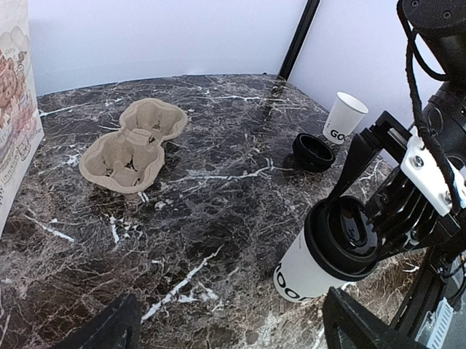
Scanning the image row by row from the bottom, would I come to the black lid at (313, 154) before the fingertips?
no
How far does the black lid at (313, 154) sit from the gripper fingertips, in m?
roughly 0.391 m
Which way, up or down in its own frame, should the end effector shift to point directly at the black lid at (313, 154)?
down
